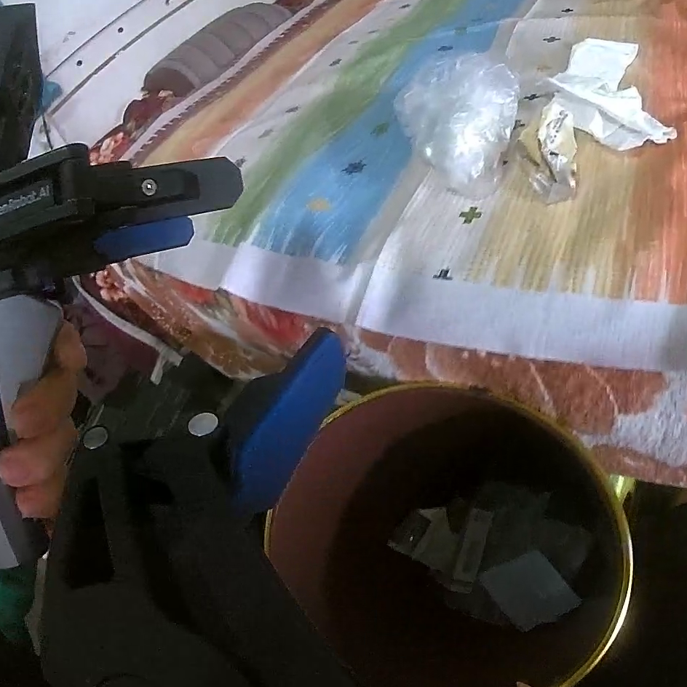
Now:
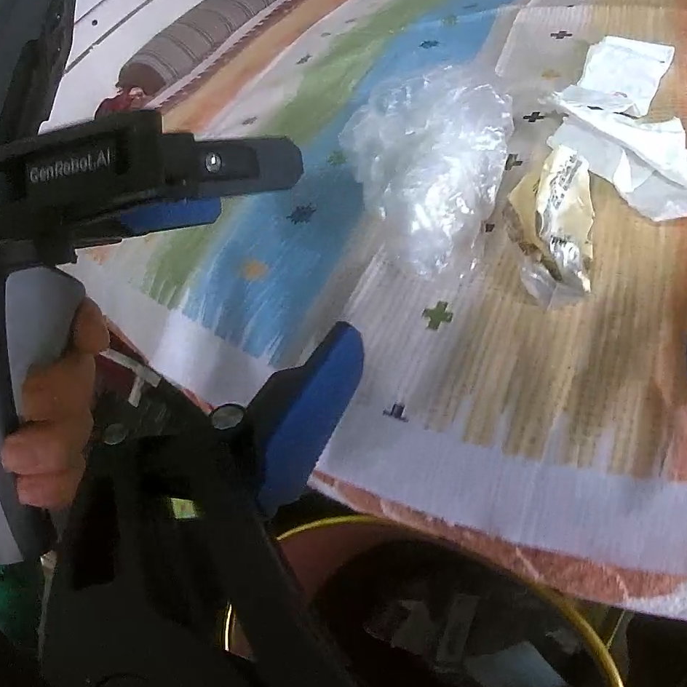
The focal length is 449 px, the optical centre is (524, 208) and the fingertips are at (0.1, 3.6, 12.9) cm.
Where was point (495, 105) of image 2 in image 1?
[508, 78]
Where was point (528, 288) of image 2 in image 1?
[534, 186]
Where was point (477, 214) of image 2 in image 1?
[497, 146]
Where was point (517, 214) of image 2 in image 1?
[524, 145]
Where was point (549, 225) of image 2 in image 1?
[547, 146]
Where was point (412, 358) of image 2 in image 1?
[453, 241]
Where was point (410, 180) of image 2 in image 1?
[451, 124]
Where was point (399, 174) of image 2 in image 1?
[442, 122]
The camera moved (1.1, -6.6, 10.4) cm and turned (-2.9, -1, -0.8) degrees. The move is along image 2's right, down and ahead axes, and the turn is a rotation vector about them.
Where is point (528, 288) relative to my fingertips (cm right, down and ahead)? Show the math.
Same point in image 1: (534, 186)
Lens distortion: small
With the camera's turn undone = (534, 186) rotated by (2.9, 1, 0.8) degrees = (542, 163)
Parallax in y = 163 − 288 = -125 px
Pixels from centre = 163 − 208 = -45 px
Depth = (focal length × move down − pixels from centre × move ahead) / parallax = (449 × (-6.6) − (-45) × 10.4) / (-125) = (-2963.4 − (-468)) / (-125) = -2495.4 / (-125) = 20.0 cm
Right of the camera = (x − centre x) × depth / focal length = (528 − 524) × 20.0 / 449 = 0.2 cm
Down from the camera = (y − centre y) × depth / focal length = (288 − 208) × 20.0 / 449 = 3.6 cm
From the fingertips = (right, down, depth) − fingertips = (0.2, 3.6, 20.0) − (0.1, 3.6, 12.9) = (0.1, 0.0, 7.1) cm
Between the fingers? no
